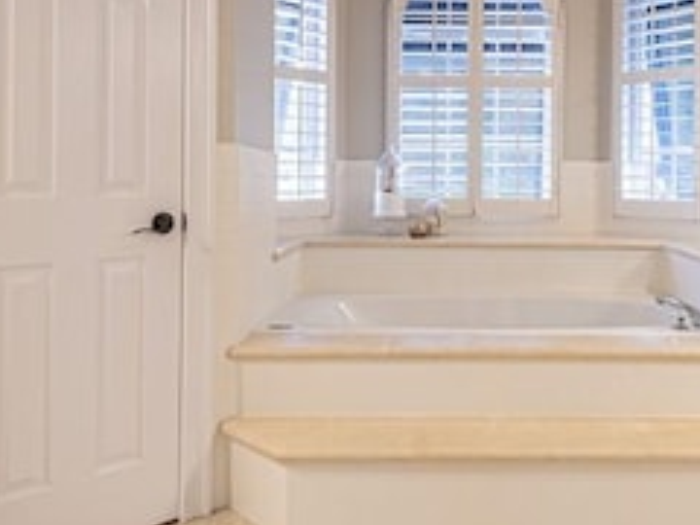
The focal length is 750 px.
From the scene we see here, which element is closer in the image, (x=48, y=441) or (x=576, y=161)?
(x=48, y=441)

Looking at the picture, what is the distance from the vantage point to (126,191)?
7.48 ft

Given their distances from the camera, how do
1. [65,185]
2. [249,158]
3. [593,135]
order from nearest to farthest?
[65,185], [249,158], [593,135]

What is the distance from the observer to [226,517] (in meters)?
2.56

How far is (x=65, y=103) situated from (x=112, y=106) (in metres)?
0.13

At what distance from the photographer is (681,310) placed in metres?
3.08

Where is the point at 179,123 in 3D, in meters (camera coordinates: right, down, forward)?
(-0.51, -0.44, 2.34)

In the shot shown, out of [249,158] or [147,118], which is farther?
[249,158]

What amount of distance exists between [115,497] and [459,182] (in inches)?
93.5

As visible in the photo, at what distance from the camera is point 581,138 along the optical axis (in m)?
3.93

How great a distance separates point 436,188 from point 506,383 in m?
1.71

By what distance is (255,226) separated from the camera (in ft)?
9.30

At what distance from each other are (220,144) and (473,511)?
1.37 meters

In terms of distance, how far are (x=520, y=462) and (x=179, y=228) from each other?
1243 millimetres

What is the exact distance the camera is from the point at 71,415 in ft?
7.44

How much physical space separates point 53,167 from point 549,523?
1.75 m

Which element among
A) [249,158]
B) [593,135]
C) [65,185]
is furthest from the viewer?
[593,135]

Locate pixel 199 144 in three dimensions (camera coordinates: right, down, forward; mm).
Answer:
(-452, -381, 2371)

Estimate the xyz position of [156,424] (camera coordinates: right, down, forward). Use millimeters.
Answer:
(-567, 468, 2437)

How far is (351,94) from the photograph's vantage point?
4.04 metres

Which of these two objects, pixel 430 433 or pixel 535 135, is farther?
pixel 535 135

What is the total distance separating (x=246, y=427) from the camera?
8.34 feet

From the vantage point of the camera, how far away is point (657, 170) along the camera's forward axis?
3697 millimetres
